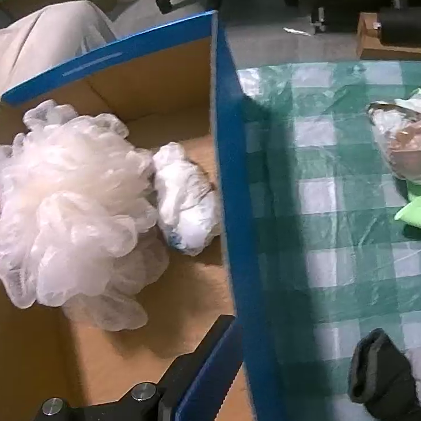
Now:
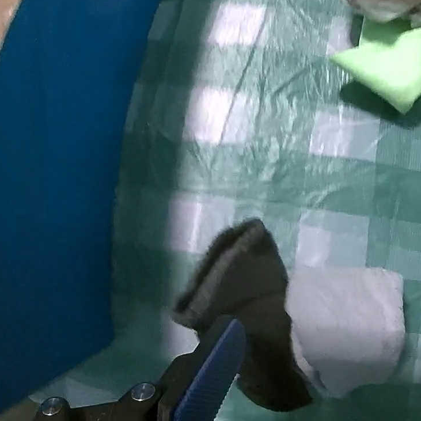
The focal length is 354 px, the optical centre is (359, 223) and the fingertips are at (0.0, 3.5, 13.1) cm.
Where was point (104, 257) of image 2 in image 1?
[278, 376]
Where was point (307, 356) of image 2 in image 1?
out of view
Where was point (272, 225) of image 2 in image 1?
[386, 329]
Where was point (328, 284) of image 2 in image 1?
out of view
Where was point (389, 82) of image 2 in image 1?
out of view
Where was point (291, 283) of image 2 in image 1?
[412, 360]
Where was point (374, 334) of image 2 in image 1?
out of view
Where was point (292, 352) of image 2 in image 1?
[418, 399]
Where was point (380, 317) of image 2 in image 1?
out of view
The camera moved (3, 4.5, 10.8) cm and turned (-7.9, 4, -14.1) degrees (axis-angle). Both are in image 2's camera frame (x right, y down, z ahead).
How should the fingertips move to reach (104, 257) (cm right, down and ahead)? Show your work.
In image 1: (278, 376)
Lens distortion: too large to triangulate
Depth ≈ 14.9 cm
Right of the camera ≈ -13.3 cm
Down from the camera ≈ 1.7 cm
From the fingertips = (right, down, depth) - fingertips = (-13.3, 1.7, 14.9) - (0.0, 3.5, 13.1) = (-13.3, -1.8, 1.8) cm
Between the fingers? no
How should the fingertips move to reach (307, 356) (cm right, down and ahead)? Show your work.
In image 1: out of view, so can't triangulate
Depth ≈ 13.5 cm
Right of the camera ≈ -2.1 cm
Down from the camera ≈ 5.4 cm
From the fingertips = (right, down, depth) - fingertips = (-2.1, 5.4, 13.5) - (0.0, 3.5, 13.1) = (-2.1, 1.9, 0.4) cm
Between the fingers? no
